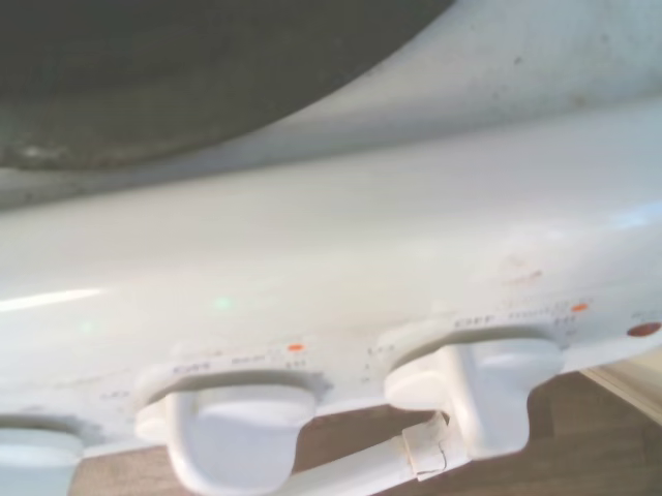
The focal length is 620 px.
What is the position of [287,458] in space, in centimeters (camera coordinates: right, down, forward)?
(-1.5, 6.0, 18.0)

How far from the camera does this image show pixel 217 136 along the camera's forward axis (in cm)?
12.2

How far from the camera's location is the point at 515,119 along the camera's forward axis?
12.7cm

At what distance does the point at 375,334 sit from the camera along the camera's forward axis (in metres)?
0.15

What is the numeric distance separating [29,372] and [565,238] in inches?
4.61

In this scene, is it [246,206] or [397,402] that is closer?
[246,206]

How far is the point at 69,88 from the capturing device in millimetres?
124

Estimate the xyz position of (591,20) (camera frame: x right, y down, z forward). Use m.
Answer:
(0.051, -0.047, 0.127)

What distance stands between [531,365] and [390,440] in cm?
12.1

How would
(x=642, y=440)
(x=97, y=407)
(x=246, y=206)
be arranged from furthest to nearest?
(x=642, y=440) → (x=97, y=407) → (x=246, y=206)

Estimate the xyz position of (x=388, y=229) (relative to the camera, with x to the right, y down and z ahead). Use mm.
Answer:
(9, -4, 119)

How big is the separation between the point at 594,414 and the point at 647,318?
0.95 meters

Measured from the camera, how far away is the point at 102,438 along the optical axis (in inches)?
7.38

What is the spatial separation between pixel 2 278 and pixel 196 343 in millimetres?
40

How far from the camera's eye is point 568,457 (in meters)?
1.02

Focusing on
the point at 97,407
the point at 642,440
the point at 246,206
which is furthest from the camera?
the point at 642,440

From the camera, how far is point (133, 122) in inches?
4.81

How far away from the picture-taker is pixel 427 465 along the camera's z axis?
0.848ft

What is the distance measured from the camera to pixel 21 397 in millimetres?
150

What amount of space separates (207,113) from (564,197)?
71 millimetres

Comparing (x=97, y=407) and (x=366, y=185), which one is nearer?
(x=366, y=185)

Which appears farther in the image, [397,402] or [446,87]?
[397,402]

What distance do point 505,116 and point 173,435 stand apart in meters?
0.11
